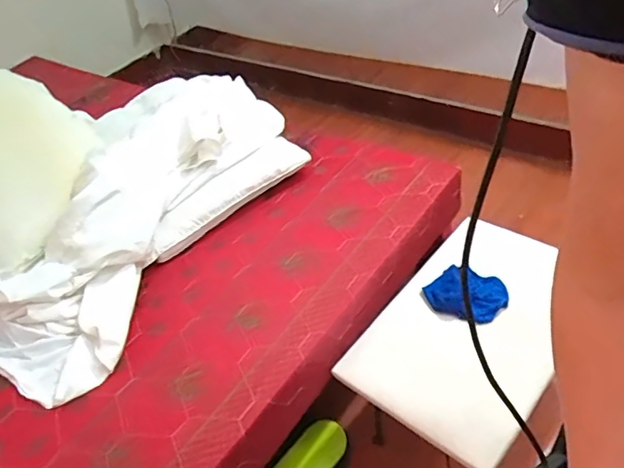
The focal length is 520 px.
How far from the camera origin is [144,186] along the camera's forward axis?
1054mm

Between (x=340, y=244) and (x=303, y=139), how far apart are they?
1.222 ft

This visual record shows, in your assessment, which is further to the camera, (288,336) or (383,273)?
(383,273)

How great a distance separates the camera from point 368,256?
1.019 metres

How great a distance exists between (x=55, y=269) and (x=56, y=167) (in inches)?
10.90

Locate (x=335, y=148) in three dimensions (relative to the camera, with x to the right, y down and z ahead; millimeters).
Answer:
(60, -220, 1332)

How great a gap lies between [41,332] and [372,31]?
132.7cm

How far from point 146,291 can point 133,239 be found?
0.108 metres

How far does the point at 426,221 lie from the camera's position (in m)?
1.110

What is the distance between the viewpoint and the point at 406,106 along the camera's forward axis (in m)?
1.789

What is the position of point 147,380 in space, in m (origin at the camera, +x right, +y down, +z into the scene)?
(-0.285, 0.254, 0.896)

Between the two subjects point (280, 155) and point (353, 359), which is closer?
point (353, 359)

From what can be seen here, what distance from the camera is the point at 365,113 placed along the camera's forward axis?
71.18 inches

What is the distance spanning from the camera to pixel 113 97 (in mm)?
1660

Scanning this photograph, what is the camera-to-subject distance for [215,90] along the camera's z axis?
120.2 cm

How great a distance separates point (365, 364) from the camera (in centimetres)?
93.8

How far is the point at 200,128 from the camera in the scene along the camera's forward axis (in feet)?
3.669

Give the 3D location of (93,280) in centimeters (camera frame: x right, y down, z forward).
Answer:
(-42.3, 9.1, 100.2)

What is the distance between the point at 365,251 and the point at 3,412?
709mm

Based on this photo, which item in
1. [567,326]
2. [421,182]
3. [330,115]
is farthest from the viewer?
[330,115]

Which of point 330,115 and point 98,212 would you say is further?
point 330,115

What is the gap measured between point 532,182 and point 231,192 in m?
0.941

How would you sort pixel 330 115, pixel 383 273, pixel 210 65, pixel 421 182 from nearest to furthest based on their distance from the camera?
pixel 383 273, pixel 421 182, pixel 330 115, pixel 210 65
